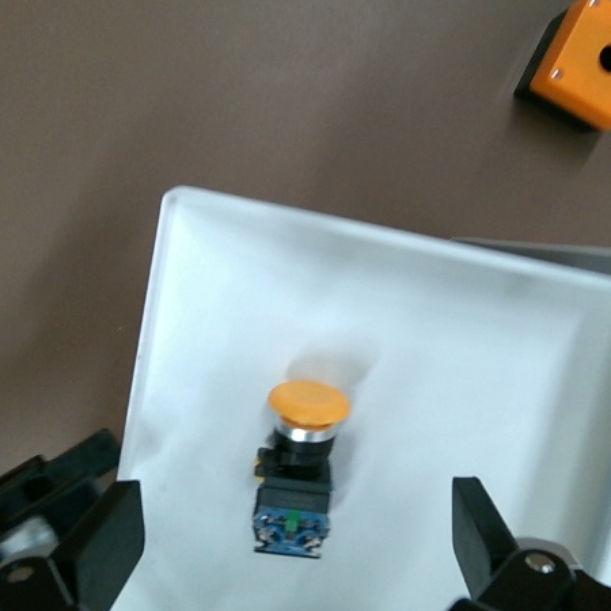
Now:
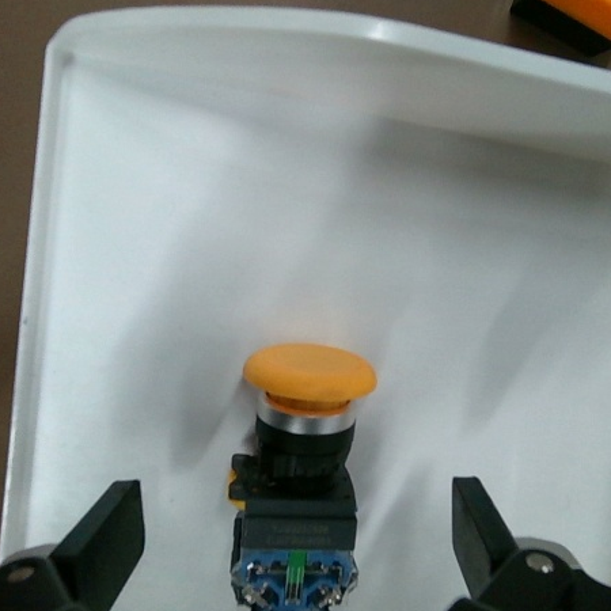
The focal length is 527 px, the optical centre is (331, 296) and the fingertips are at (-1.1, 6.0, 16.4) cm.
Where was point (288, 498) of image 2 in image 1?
[290, 478]
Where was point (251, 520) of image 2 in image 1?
[267, 489]
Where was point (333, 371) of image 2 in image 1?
[322, 404]
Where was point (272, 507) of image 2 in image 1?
[280, 482]
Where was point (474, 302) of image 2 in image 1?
[419, 361]
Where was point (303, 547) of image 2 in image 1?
[298, 509]
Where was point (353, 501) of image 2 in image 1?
[330, 484]
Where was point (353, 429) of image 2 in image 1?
[333, 440]
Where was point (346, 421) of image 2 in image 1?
[329, 435]
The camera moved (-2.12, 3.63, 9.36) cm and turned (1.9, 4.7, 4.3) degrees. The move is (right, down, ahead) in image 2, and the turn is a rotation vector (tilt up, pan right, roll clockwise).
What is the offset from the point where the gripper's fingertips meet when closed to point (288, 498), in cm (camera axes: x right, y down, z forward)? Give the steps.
In image 1: (290, 478)
Lens distortion: small
Without the rotation = (290, 478) rotated by (-1.9, -4.7, -4.3) degrees = (260, 504)
Disparity in x = 260 - 288 = -28 px
Pixels from centre = 260 - 331 = -71 px
Depth = (focal length · move right - pixels from centre · move ahead) / disparity = (527 · (-2.12) - (-71) · 9.36) / (-28) = (-1117.24 - (-664.56)) / (-28) = -452.68 / (-28) = 16.2 cm
Right of the camera = (x - centre x) · depth / focal length = (288 - 331) · 16.2 / 527 = -1.3 cm
Down from the camera = (y - centre y) · depth / focal length = (498 - 296) · 16.2 / 527 = 6.2 cm
Offset = (right, down, depth) - fingertips = (-1.3, 6.2, 16.2) - (-1.1, 6.0, 16.4) = (-0.2, 0.2, -0.2) cm
Between the fingers? yes
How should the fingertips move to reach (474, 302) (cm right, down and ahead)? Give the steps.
In image 1: (419, 361)
Lens distortion: small
Without the rotation = (419, 361) rotated by (-1.9, -4.7, -4.3) degrees = (381, 373)
Disparity in x = 381 - 474 = -93 px
Pixels from centre = 381 - 331 = 50 px
Depth = (focal length · move right - pixels from centre · move ahead) / disparity = (527 · (-2.12) - 50 · 9.36) / (-93) = (-1117.24 - 468) / (-93) = -1585.24 / (-93) = 17.0 cm
Right of the camera = (x - centre x) · depth / focal length = (474 - 331) · 17.0 / 527 = 4.6 cm
Down from the camera = (y - centre y) · depth / focal length = (302 - 296) · 17.0 / 527 = 0.2 cm
Offset = (right, down, depth) - fingertips = (4.6, 0.2, 17.0) - (-1.1, 6.0, 16.4) = (5.7, -5.8, 0.6) cm
Between the fingers? no
